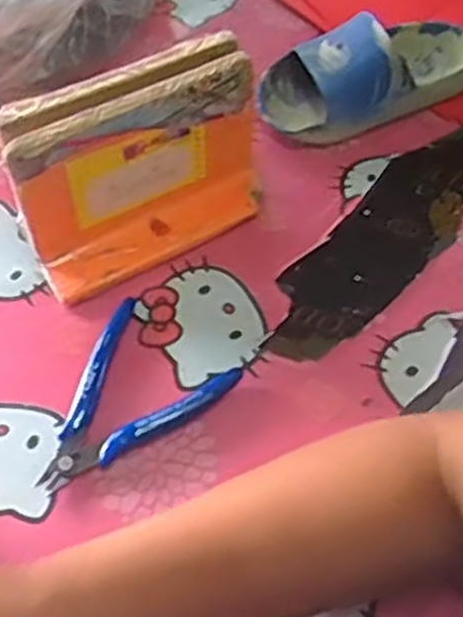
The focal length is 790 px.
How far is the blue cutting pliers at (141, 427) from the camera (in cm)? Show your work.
Edge pixels: (40, 482), (242, 369)
Physical span parallel to the image plane ≈ 13.2 cm
Apparent span = √((242 - 40)² + (482 - 369)²) = 231 px
Distance = focal length × physical span / apparent span = 790 × 13.2 / 231 = 45.1 cm
